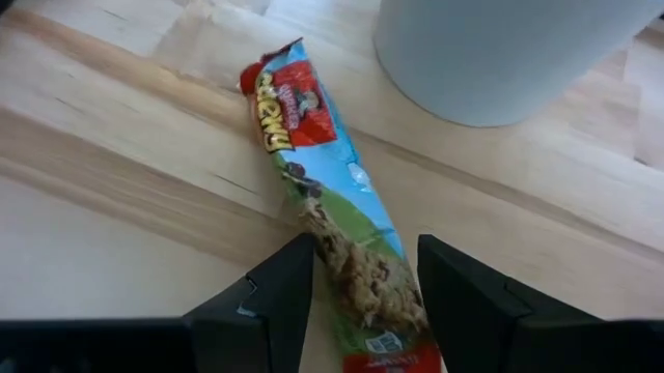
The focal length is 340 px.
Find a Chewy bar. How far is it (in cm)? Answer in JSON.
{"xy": [379, 315], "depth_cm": 9.9}
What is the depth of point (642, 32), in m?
0.18
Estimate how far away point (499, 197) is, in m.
0.14
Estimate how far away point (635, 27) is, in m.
0.10
